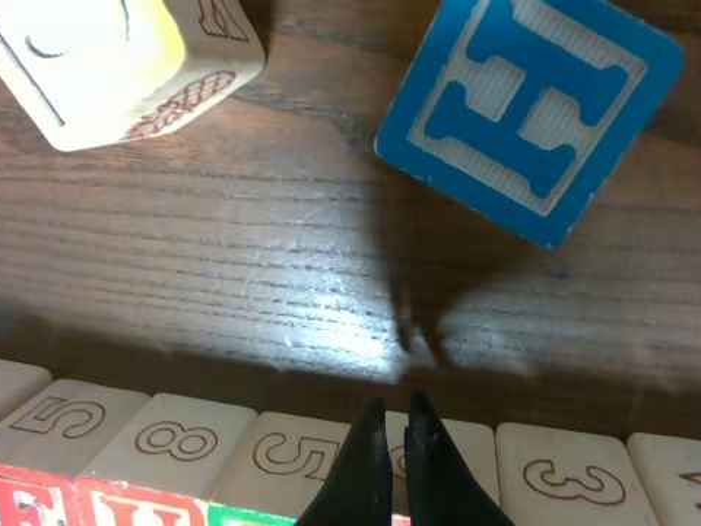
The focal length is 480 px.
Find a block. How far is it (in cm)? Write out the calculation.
Pixel: (541, 75)
Edge pixels: (424, 41), (623, 152)
Size in pixels = √((623 - 424)² + (152 - 41)²) = 228 px
Actual size ≈ 3.0 cm
Distance = focal length · actual size / size in pixels = 480 · 3.0 / 228 = 6.3 cm
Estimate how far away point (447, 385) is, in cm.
11.3
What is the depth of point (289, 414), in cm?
12.4
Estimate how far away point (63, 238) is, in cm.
11.6
